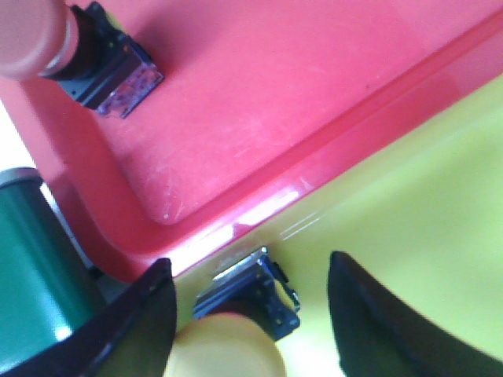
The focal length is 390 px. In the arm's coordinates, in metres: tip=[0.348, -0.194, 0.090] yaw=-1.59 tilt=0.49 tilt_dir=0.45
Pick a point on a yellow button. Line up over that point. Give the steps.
Yellow button: at (236, 338)
Going straight down, the gripper lands at: (294, 254)
Offset right in the picture ≈ -0.005 m
Offset up in the picture ≈ -0.012 m
Picture right, in the arm's axes = (cos(yaw), sin(yaw)) = (cos(-1.59), sin(-1.59)) = (-0.019, -1.000)
Picture up, in the arm's axes = (-sin(yaw), cos(yaw)) = (1.000, -0.019)
Move = offset right * picture right + offset up * picture up = -0.005 * (-0.019, -1.000) + (-0.012) * (1.000, -0.019) = (-0.012, 0.005) m
New position = tip + move = (0.348, -0.194) + (-0.012, 0.005) = (0.336, -0.189) m
Length of the move = sqrt((-0.012)^2 + 0.005^2) = 0.013 m
Lined up already (within 0.02 m)? 0.013 < 0.02, so yes
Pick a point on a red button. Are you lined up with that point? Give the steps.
Red button: at (75, 47)
Going straight down, the gripper lands at: (294, 254)
Offset right in the picture ≈ -0.068 m
Offset up in the picture ≈ 0.084 m
Picture right, in the arm's axes = (cos(yaw), sin(yaw)) = (cos(-1.59), sin(-1.59)) = (-0.019, -1.000)
Picture up, in the arm's axes = (-sin(yaw), cos(yaw)) = (1.000, -0.019)
Move = offset right * picture right + offset up * picture up = -0.068 * (-0.019, -1.000) + 0.084 * (1.000, -0.019) = (0.085, 0.066) m
New position = tip + move = (0.348, -0.194) + (0.085, 0.066) = (0.433, -0.128) m
Length of the move = sqrt(0.085^2 + 0.066^2) = 0.108 m
Lined up (within 0.02 m)? 0.108 >= 0.02, so no
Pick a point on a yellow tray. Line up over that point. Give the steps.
Yellow tray: at (409, 204)
Going straight down, the gripper lands at: (294, 254)
Offset right in the picture ≈ 0.054 m
Offset up in the picture ≈ 0.023 m
Picture right, in the arm's axes = (cos(yaw), sin(yaw)) = (cos(-1.59), sin(-1.59)) = (-0.019, -1.000)
Picture up, in the arm's axes = (-sin(yaw), cos(yaw)) = (1.000, -0.019)
Move = offset right * picture right + offset up * picture up = 0.054 * (-0.019, -1.000) + 0.023 * (1.000, -0.019) = (0.022, -0.054) m
New position = tip + move = (0.348, -0.194) + (0.022, -0.054) = (0.370, -0.248) m
Length of the move = sqrt(0.022^2 + (-0.054)^2) = 0.058 m
Lined up already (within 0.02 m)? 0.058 >= 0.02, so no
